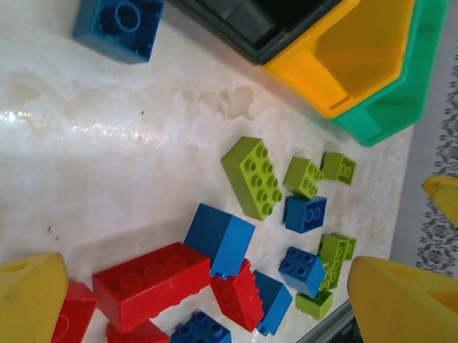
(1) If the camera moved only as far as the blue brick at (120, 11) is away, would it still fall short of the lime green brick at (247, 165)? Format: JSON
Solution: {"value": "yes"}
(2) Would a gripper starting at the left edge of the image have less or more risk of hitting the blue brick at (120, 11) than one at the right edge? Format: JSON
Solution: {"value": "more"}
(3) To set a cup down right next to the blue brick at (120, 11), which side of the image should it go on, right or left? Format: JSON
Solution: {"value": "left"}
